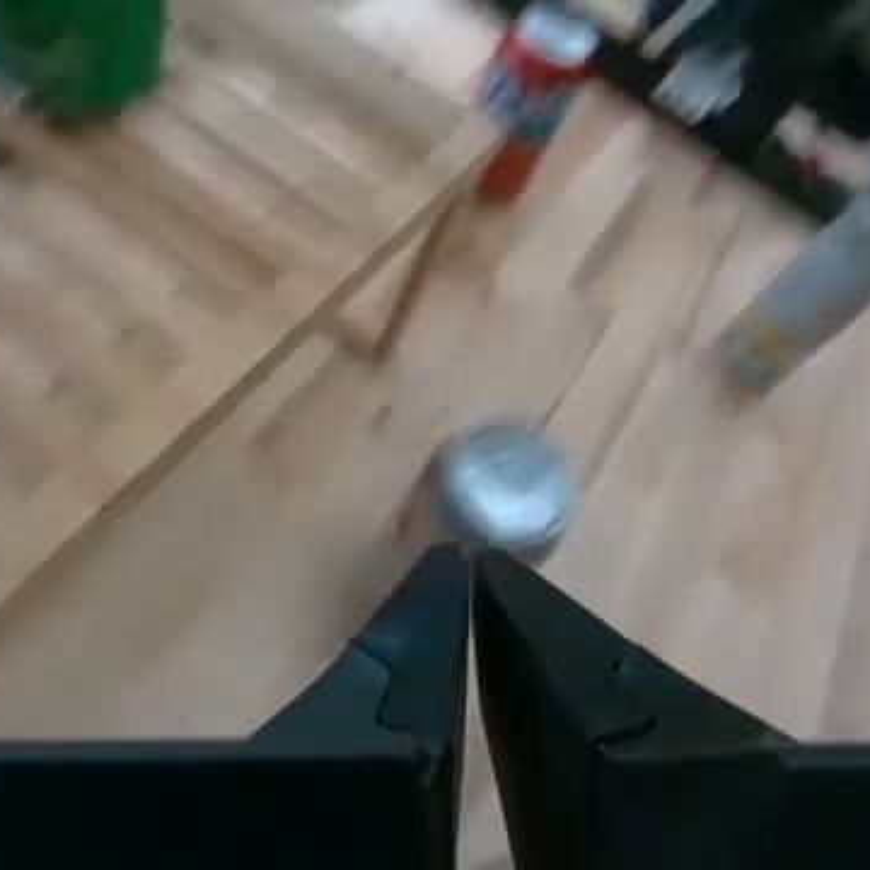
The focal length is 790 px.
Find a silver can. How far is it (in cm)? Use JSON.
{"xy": [491, 496], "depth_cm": 30.5}
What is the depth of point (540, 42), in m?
0.503
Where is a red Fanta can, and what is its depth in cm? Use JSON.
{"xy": [540, 68], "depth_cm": 50.4}
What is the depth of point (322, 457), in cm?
43.4
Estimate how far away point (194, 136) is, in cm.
29.3
